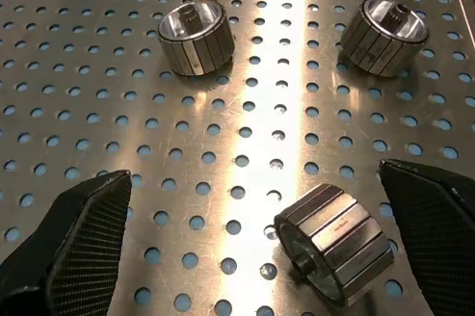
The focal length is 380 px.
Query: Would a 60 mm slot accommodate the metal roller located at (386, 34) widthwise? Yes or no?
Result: Yes
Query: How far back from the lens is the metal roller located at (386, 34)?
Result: 173 mm
